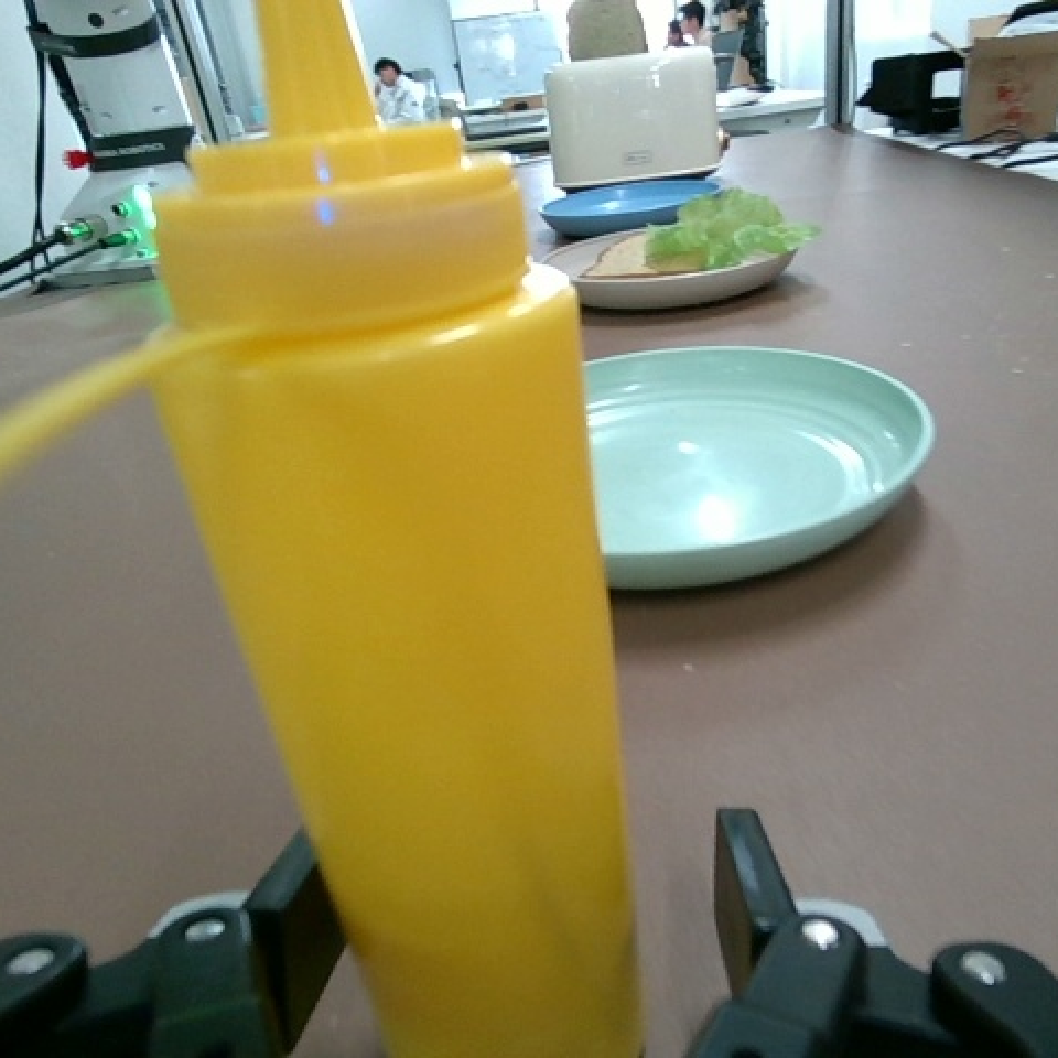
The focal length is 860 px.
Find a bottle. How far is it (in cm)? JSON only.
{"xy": [380, 439], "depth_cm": 8.0}
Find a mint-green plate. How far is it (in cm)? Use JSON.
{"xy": [741, 461], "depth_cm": 35.1}
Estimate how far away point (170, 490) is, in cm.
40.9
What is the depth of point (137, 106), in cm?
98.6
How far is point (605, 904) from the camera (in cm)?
12.6
